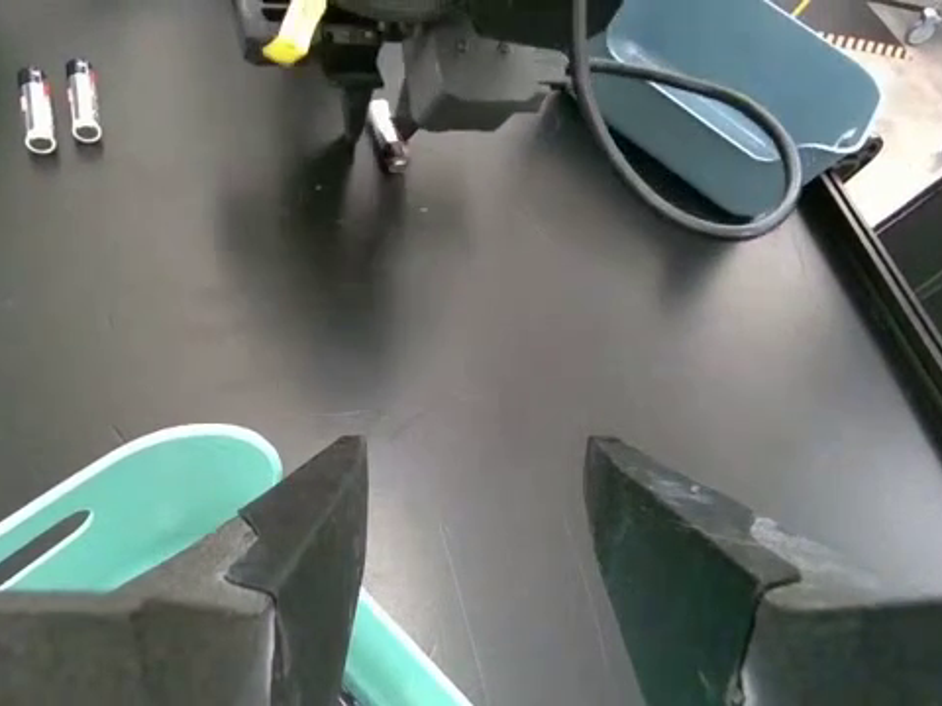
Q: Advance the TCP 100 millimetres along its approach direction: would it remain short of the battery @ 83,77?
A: Yes
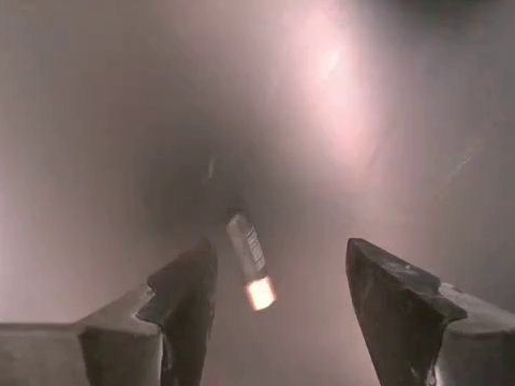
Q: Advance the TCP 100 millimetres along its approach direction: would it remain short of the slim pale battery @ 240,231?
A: No
